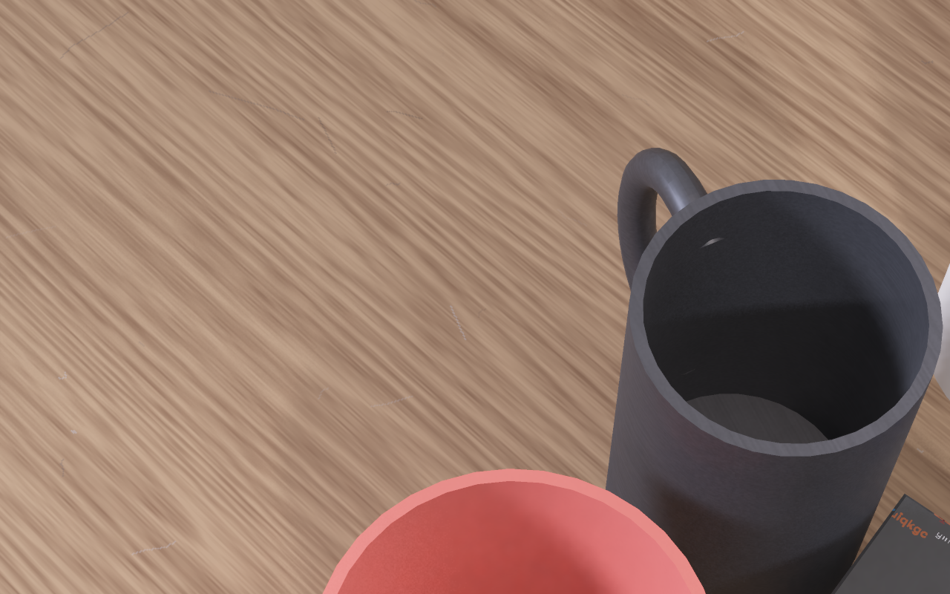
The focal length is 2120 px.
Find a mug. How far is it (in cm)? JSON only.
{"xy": [766, 361], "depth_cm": 55.9}
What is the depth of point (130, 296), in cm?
59.8
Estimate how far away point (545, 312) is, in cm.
59.5
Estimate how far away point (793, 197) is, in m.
0.486
